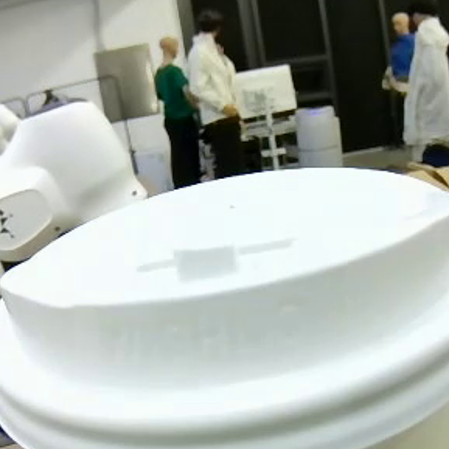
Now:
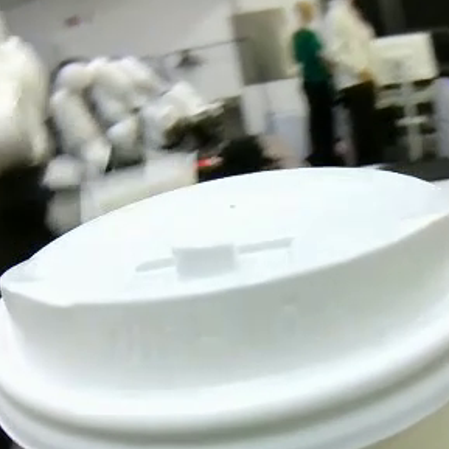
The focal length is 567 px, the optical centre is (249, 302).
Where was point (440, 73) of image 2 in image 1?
[299, 104]
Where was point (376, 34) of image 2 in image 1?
[239, 69]
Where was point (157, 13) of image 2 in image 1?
[23, 52]
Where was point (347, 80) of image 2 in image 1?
[212, 114]
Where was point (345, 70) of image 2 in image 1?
[210, 105]
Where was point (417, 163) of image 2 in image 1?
hidden
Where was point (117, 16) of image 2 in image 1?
out of view
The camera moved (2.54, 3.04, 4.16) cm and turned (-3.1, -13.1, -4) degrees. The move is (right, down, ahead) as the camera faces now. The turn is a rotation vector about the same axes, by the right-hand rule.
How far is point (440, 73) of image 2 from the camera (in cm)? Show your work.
In image 1: (299, 104)
Lens distortion: too large to triangulate
Depth by eye ≈ 617.0 cm
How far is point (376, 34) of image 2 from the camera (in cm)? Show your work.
In image 1: (239, 69)
Lens distortion: too large to triangulate
Depth by eye ≈ 594.5 cm
